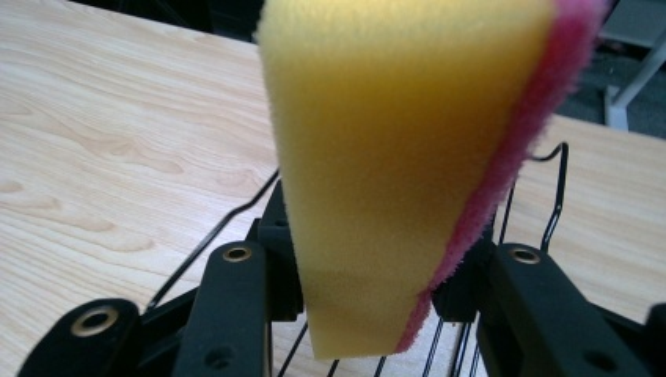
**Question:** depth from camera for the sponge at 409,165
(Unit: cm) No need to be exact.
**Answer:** approx. 4 centimetres

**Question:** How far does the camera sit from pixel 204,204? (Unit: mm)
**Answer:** approx. 233 millimetres

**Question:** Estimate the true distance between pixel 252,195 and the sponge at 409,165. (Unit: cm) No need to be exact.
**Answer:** approx. 21 centimetres

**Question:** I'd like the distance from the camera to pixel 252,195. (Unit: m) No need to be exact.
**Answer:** approx. 0.24 metres

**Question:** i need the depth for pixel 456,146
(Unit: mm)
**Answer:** approx. 34 millimetres

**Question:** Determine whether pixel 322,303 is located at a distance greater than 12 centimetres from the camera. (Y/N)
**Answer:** N

